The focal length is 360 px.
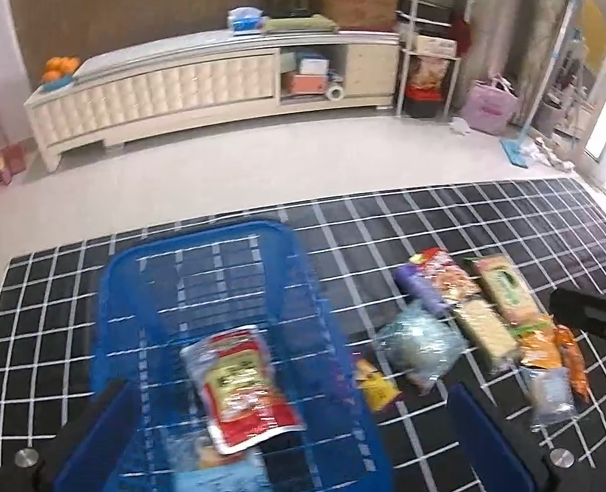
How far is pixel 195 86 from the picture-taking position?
53.91 inches

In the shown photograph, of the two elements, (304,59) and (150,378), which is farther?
(304,59)

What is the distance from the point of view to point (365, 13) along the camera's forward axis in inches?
54.50

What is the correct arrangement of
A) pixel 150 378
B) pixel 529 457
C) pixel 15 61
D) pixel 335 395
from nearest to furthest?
pixel 529 457 < pixel 335 395 < pixel 150 378 < pixel 15 61

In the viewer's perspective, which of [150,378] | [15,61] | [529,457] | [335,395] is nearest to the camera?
[529,457]

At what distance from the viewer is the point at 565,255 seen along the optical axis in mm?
480

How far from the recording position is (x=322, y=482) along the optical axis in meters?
0.268

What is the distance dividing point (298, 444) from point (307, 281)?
6.10 inches

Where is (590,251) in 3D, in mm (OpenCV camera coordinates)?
(510, -3, 491)

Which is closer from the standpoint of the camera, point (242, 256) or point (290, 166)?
point (242, 256)

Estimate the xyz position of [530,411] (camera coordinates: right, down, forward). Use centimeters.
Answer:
(25.4, 17.6, 30.9)

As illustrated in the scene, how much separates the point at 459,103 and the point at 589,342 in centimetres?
167.7

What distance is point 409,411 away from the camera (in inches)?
12.49

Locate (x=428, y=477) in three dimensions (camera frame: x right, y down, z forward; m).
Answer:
(0.119, 0.211, 0.269)

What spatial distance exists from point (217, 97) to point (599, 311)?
1564 millimetres

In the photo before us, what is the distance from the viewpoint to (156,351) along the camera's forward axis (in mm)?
345

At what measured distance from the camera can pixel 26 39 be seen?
1.161 meters

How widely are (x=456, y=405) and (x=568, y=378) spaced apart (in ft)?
1.213

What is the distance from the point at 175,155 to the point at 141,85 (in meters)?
0.343

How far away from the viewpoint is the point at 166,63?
49.36 inches

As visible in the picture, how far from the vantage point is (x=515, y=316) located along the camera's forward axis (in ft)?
1.245

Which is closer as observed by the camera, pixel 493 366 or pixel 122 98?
pixel 493 366

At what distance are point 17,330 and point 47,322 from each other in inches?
2.05
